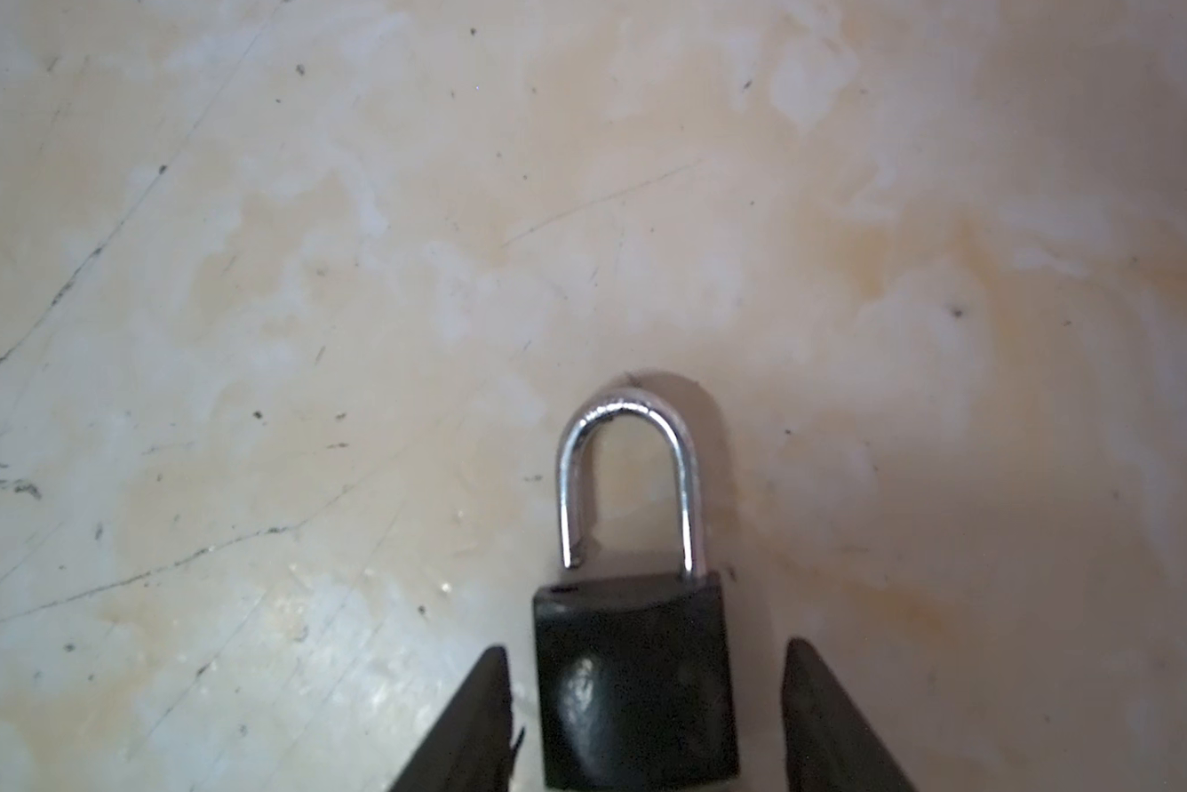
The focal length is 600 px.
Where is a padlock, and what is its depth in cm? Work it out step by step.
Location: (631, 641)
Opposite edges: (533, 600), (720, 583)
Apparent size = sqrt((720 - 533)**2 + (600 - 583)**2) = 188 px
Real size ~ 3.1 cm
Distance from the camera = focal length * real size / apparent size = 600 * 3.1 / 188 = 9.9 cm
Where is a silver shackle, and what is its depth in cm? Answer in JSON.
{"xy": [619, 400], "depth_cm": 10.8}
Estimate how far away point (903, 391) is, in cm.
10.5
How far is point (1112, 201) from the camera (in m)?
0.104
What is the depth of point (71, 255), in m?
0.124
